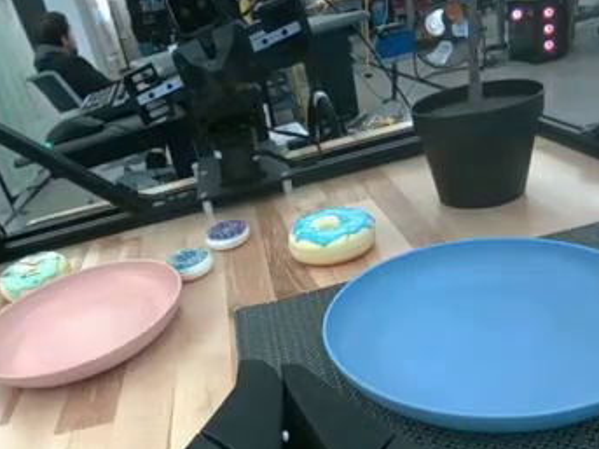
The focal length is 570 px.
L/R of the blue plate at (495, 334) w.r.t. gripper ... right
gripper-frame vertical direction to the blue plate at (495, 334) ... down
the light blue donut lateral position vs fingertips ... 10.8cm right
